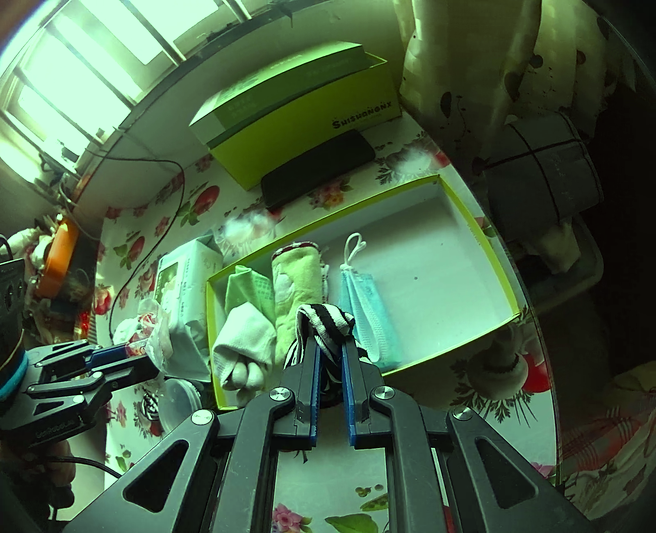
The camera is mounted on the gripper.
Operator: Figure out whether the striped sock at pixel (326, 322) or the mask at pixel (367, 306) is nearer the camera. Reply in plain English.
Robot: Should be the striped sock.
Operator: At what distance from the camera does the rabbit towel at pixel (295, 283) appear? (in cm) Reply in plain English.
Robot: The rabbit towel at pixel (295, 283) sits about 21.5 centimeters away.
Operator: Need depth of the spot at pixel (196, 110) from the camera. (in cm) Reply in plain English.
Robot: Close to 36.4 centimeters.
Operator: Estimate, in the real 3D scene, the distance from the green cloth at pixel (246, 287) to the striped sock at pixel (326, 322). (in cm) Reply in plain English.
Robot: Roughly 14.7 centimeters.
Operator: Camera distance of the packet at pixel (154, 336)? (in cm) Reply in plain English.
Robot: 14.1 centimeters from the camera.
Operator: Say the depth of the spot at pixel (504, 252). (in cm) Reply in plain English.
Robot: About 19.0 centimeters.
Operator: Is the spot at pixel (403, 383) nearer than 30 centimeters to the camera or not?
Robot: yep
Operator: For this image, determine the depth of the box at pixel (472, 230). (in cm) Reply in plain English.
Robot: Its depth is about 19.4 centimeters.
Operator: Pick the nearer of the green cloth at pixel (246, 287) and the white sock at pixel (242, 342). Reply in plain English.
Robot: Pretty sure it's the white sock.
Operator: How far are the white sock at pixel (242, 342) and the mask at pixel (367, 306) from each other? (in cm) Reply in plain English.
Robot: Around 10.9 centimeters, point to point.
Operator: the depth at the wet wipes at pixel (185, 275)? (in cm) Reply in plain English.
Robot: The depth is 25.6 centimeters.
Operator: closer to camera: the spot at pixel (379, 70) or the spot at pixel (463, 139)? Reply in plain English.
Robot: The spot at pixel (379, 70), it seems.
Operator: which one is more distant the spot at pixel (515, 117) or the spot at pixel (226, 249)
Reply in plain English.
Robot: The spot at pixel (515, 117) is farther.
